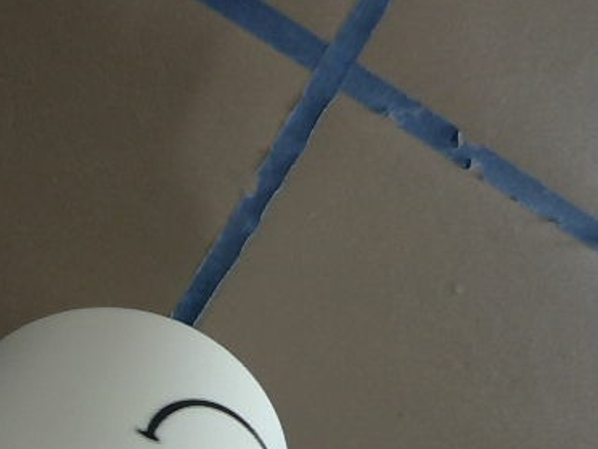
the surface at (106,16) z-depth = 7.9 in
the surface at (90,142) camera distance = 8.2 in
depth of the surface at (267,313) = 9.4 in
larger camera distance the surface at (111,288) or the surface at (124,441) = the surface at (111,288)
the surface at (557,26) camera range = 9.5 in
